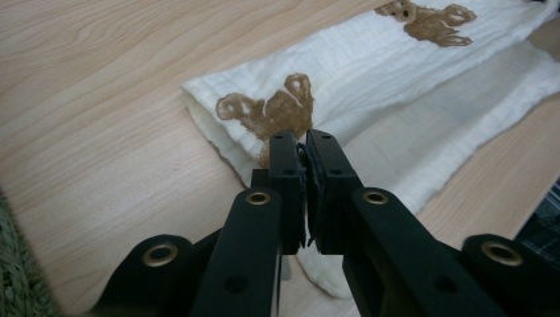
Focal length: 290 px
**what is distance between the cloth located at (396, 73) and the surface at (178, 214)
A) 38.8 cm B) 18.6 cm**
B

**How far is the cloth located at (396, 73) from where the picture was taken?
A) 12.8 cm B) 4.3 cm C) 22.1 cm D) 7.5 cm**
C

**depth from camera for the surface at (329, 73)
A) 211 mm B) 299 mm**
A

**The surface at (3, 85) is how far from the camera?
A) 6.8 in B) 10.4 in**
A

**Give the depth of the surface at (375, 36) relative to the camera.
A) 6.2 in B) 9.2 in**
B

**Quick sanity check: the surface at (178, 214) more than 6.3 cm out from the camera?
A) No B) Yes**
B

